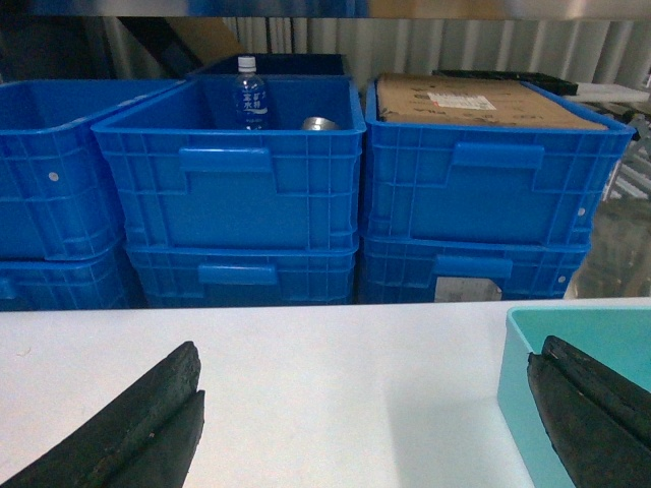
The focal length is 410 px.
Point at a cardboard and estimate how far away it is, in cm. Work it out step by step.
Position in the image: (408, 97)
Edges: (378, 97), (562, 106)
Apparent size = √((562 - 378)² + (106 - 97)²) = 184 px
Real size ≈ 29.1 cm
Depth = focal length × real size / apparent size = 410 × 29.1 / 184 = 64.8 cm
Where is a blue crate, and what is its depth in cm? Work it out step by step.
Position in the image: (204, 183)
Edges: (110, 163), (358, 163)
Apparent size = 358 - 110 = 248 px
Real size ≈ 29.0 cm
Depth = focal length × real size / apparent size = 410 × 29.0 / 248 = 47.9 cm
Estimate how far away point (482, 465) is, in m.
0.343
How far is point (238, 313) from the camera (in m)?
0.512
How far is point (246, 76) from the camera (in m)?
0.750
